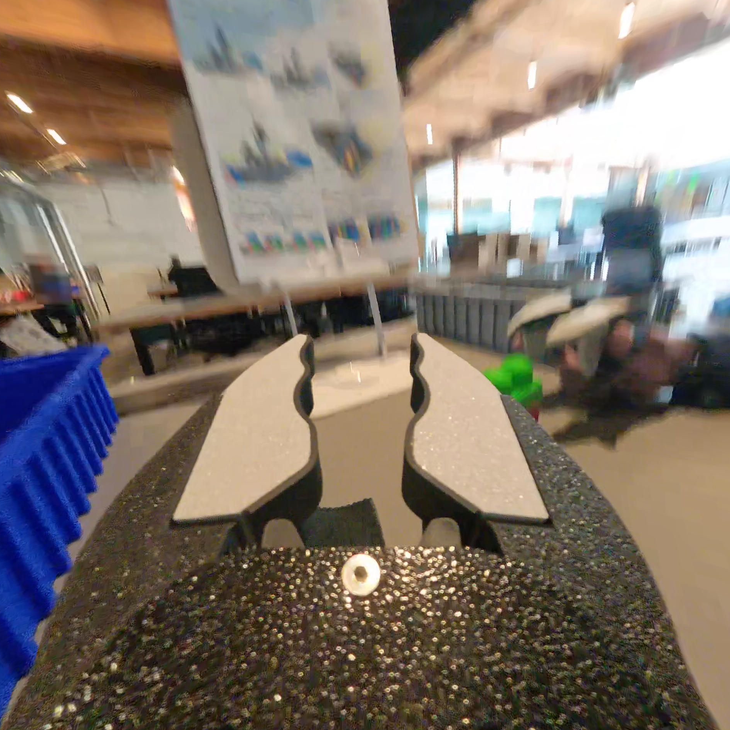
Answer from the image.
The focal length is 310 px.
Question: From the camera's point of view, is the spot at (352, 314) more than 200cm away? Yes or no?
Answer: Yes

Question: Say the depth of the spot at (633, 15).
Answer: Around 397.9cm

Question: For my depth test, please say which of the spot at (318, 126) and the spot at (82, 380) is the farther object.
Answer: The spot at (318, 126)

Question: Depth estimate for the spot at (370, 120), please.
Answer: Around 45.3cm

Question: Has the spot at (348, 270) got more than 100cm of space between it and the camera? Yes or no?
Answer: No

